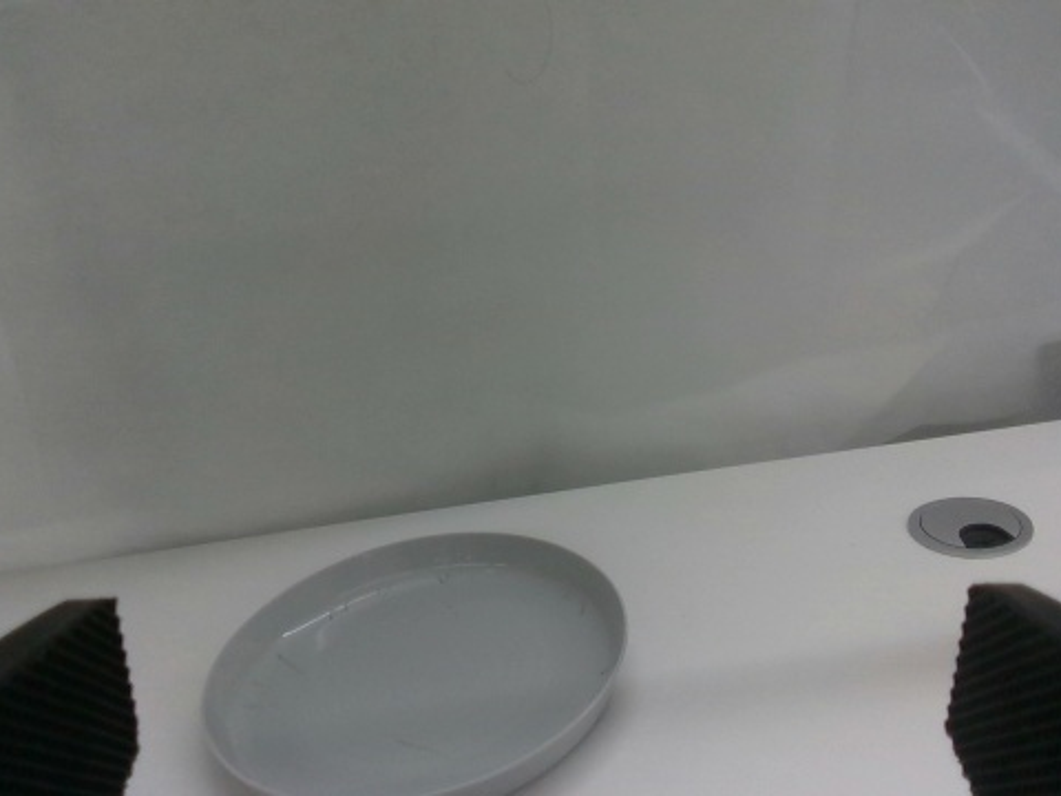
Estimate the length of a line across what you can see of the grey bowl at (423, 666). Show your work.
True span ≈ 18.3 cm
Edge pixels: (215, 664), (620, 664)
Span in pixels = 620 - 215 = 405 px
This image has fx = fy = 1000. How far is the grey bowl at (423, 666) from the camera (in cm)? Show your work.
Distance = focal length · true span / span in pixels = 1000 · 18.3 / 405 = 45.2 cm
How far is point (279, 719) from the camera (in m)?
0.432
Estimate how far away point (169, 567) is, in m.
0.597
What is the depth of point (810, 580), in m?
0.484
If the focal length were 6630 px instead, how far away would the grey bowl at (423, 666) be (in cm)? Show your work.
Distance = focal length · true span / span in pixels = 6630 · 18.3 / 405 = 299.6 cm
